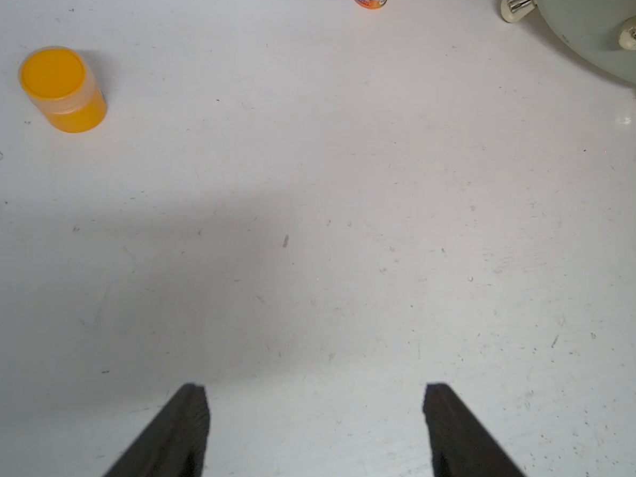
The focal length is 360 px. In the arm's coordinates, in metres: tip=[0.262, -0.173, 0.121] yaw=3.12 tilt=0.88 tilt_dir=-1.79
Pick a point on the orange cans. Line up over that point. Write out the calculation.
Orange cans: pixel (62, 89)
Spot straight below the gripper: (270, 373)
Gap right in the picture ≈ -0.120 m
Gap up in the picture ≈ 0.130 m
Picture right, in the arm's axes = (cos(yaw), sin(yaw)) = (cos(3.12), sin(3.12)) = (-1.000, 0.022)
Picture up, in the arm's axes = (-sin(yaw), cos(yaw)) = (-0.022, -1.000)
Move = gap right × picture right + gap up × picture up = -0.120 × (-1.000, 0.022) + 0.130 × (-0.022, -1.000) = (0.117, -0.133) m
New position = tip + move = (0.262, -0.173) + (0.117, -0.133) = (0.379, -0.306) m
Length of the move = √(0.117² + (-0.133)²) = 0.177 m
Lined up before the move (within 0.02 m)? 0.177 ≥ 0.02, so no
